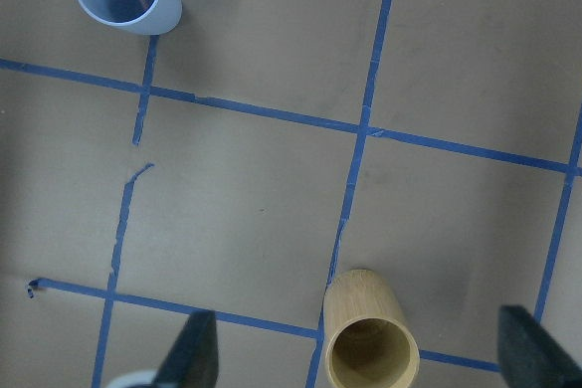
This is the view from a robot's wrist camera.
gripper to the bamboo cylinder: go left or go right? Answer: Right, judging by the image.
in gripper-cam coordinates, is the bamboo cylinder an up move or a down move? Answer: The gripper should go down.
Robot, how far forward along the tool axis is the bamboo cylinder from your fingertips in inches? Answer: 11.8 inches forward.
